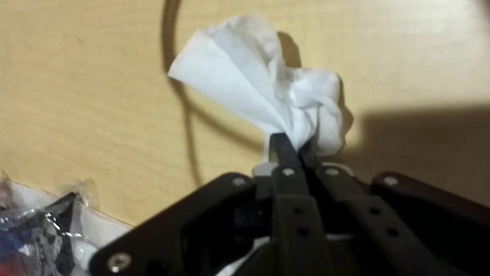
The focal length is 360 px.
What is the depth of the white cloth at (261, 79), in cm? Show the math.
True span ~ 8.2 cm
Edge pixels: (194, 32), (343, 137)
Apparent span = sqrt((343 - 194)**2 + (137 - 32)**2) = 182 px
Depth = focal length * true span / apparent span = 360 * 8.2 / 182 = 16.2 cm
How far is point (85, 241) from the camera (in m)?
0.275
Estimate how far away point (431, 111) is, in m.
0.145
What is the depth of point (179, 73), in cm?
17.1
